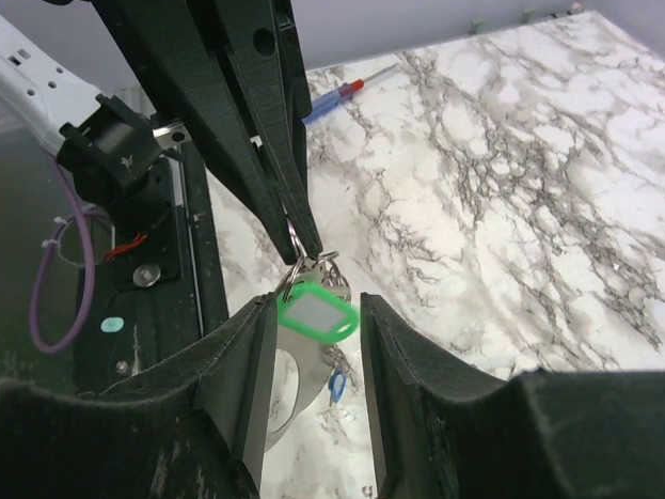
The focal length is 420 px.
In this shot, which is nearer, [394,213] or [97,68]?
[394,213]

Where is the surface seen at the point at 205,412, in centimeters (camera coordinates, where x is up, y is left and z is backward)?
(-2.8, 2.2, -7.1)

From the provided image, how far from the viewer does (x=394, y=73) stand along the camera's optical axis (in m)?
0.650

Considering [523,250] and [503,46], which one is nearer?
[523,250]

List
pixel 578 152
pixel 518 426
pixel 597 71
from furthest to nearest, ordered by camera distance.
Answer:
pixel 597 71 → pixel 578 152 → pixel 518 426

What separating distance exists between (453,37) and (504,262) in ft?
1.670

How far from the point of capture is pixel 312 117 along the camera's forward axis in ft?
1.941

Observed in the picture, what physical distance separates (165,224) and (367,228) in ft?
0.775

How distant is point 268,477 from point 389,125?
451mm

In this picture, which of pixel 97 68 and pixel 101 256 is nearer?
pixel 101 256

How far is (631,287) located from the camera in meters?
0.415

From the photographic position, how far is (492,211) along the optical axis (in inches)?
19.03

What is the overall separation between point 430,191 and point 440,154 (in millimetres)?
68

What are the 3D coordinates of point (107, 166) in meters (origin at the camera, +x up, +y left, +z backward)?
(0.076, 0.207, -0.382)

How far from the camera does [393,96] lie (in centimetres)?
61.6

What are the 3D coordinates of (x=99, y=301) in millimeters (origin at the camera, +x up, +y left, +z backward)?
(-56, 247, -442)

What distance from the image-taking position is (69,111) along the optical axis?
1.218ft

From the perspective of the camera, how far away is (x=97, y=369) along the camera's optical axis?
40.0 cm

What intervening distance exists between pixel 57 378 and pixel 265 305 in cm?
37.6

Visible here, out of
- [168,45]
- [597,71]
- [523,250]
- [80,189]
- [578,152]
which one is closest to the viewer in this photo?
[168,45]

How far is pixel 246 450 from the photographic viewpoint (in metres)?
0.099

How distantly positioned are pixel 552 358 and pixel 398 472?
14.58 inches

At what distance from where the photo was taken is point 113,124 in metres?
0.391
